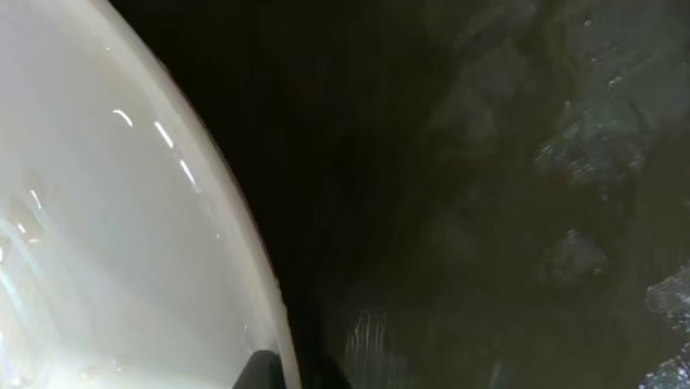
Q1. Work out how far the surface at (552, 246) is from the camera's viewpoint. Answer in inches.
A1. 4 inches

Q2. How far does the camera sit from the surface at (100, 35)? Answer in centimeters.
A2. 9 centimeters

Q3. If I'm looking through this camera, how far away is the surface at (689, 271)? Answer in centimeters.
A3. 9 centimeters

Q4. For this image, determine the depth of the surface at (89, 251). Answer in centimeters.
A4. 10 centimeters

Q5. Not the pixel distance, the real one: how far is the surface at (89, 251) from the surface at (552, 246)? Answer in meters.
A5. 0.08 meters

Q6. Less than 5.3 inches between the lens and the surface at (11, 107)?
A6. yes

